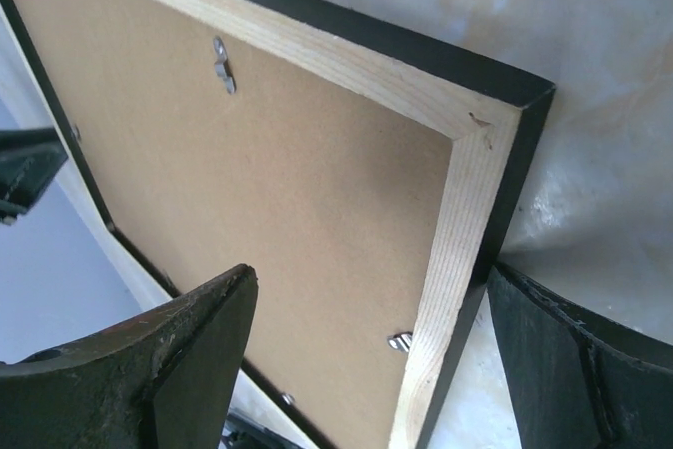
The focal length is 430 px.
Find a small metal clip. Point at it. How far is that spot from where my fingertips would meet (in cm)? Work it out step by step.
Where the fingertips would meet: pixel (371, 271), depth ≈ 14.9 cm
Small metal clip: pixel (222, 68), depth ≈ 19.1 cm
Ahead = object depth - fingertip depth = 19.1 - 14.9 = 4.2 cm
Right of the fingertips ≈ -6.7 cm
Down from the fingertips ≈ -8.4 cm
Straight-line distance = sqrt(ahead^2 + right^2 + down^2) = sqrt(4.2^2 + (-6.7)^2 + (-8.4)^2) = 11.5 cm
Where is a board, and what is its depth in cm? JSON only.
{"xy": [343, 158], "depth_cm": 16.5}
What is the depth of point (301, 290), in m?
0.247
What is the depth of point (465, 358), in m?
0.185
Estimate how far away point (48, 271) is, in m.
0.711
